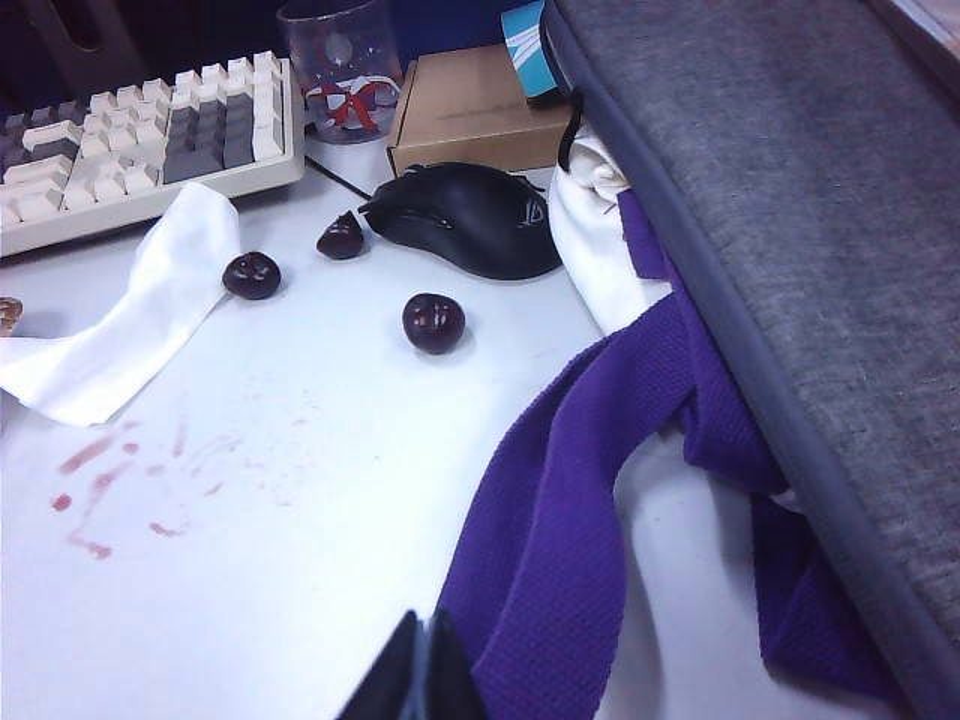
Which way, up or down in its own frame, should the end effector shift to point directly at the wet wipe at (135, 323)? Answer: down
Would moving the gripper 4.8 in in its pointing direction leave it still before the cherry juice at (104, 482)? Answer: yes
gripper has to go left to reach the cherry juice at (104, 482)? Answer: yes
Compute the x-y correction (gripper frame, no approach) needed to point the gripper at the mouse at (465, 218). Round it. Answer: left by 1 cm / down by 4 cm
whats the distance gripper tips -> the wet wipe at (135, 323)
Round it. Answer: 32 cm
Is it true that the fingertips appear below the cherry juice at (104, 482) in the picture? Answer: yes
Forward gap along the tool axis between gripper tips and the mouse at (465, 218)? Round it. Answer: 28 cm
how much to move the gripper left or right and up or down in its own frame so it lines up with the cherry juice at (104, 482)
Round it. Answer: left by 16 cm / down by 11 cm
